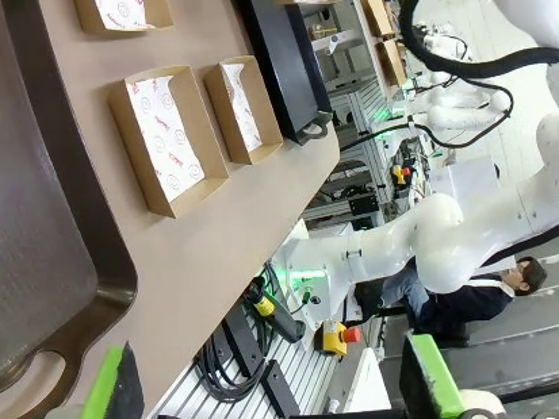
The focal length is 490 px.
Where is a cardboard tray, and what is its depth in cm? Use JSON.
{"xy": [183, 85], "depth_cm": 55.4}
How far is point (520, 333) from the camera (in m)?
3.885
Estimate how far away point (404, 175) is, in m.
2.818
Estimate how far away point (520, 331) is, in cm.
389.8
